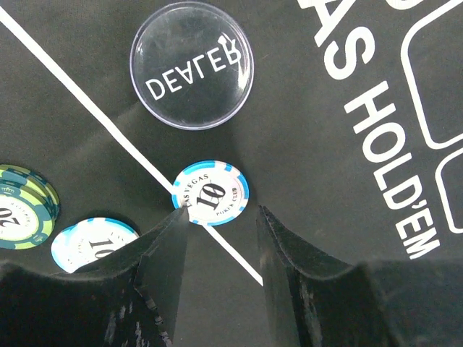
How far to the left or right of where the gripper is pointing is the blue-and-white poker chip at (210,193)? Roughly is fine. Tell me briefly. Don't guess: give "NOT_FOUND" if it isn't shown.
Just about 6 mm left.

